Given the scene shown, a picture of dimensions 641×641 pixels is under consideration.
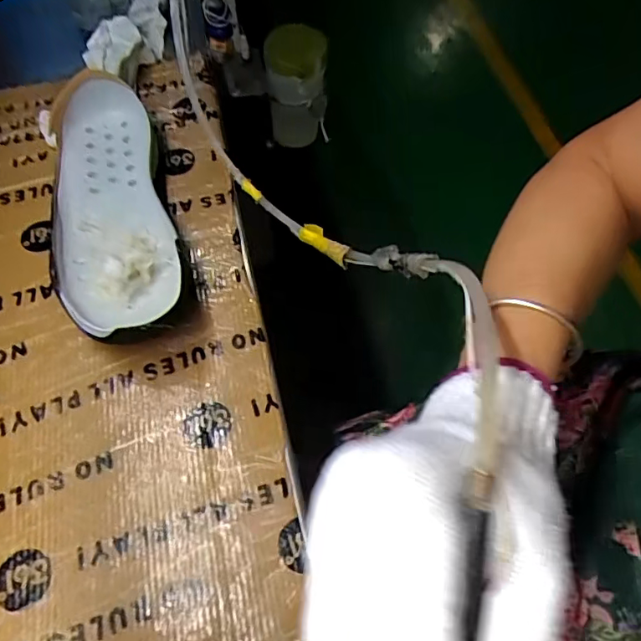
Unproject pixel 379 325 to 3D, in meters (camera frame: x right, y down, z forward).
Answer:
(0.131, 0.012, 1.208)

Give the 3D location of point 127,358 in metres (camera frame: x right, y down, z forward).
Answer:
(-0.143, 0.028, 0.402)

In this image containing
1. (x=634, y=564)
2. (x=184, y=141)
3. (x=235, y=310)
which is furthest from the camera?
(x=184, y=141)

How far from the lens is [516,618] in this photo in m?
0.163

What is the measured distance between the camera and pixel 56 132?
0.475 meters

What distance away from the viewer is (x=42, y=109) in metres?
0.534

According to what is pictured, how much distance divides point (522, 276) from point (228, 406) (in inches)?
8.49

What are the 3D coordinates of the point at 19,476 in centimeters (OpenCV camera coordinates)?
(-20.0, 10.4, 36.1)

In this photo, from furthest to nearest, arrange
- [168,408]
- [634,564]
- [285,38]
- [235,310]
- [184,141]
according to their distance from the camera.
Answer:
[285,38]
[184,141]
[235,310]
[168,408]
[634,564]

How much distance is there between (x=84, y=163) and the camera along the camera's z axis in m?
0.470

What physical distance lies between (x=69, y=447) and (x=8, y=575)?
3.20 inches

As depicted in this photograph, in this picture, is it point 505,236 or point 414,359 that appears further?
point 414,359

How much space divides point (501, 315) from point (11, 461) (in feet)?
1.079

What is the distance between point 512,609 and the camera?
0.536 feet

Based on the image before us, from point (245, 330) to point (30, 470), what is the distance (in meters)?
0.173

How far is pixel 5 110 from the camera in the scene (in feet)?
1.768

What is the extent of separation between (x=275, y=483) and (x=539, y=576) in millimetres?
214

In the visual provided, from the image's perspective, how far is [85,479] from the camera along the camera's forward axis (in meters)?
0.360

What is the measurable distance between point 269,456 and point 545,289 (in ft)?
0.670

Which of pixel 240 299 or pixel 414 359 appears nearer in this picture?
pixel 240 299

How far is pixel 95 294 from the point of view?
404mm

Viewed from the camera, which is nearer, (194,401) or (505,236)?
(505,236)

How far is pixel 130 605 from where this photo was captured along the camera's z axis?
12.71 inches
